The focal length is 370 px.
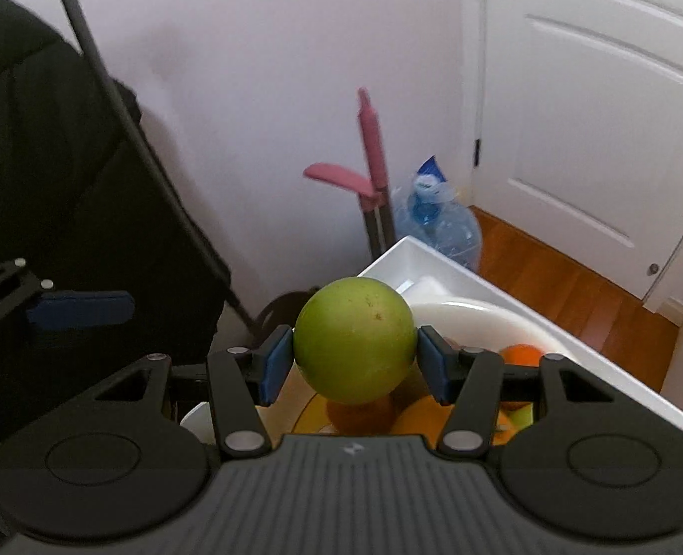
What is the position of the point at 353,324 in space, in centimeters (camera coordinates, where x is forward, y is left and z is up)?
(12.1, -0.4, -1.5)

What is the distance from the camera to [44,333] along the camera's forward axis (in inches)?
5.04

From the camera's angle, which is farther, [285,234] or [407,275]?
[285,234]

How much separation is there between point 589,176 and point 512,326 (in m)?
0.985

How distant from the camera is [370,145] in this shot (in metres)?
0.352

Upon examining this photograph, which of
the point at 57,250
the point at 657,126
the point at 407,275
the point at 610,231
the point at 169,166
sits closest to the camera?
the point at 407,275

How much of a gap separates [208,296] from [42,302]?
1.384 ft

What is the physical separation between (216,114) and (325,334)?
0.568 m

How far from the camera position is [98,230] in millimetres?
370

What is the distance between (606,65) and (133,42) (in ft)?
3.322

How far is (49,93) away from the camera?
0.271m

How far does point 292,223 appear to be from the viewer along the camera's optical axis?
33.07 inches

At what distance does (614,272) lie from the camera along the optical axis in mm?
1011

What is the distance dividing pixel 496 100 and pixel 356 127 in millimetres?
501

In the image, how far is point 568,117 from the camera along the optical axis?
32.44 inches

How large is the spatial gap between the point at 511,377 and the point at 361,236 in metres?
0.994

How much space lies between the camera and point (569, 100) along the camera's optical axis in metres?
0.786

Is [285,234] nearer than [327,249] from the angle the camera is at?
Yes

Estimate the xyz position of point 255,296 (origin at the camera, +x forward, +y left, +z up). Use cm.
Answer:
(87.7, 20.5, -4.7)

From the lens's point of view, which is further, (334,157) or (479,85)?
(479,85)

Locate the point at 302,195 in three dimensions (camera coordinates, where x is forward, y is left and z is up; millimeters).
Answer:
(814, 88, 182)

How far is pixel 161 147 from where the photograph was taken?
527 mm

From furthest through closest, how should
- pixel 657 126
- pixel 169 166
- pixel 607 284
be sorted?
pixel 607 284 > pixel 657 126 > pixel 169 166
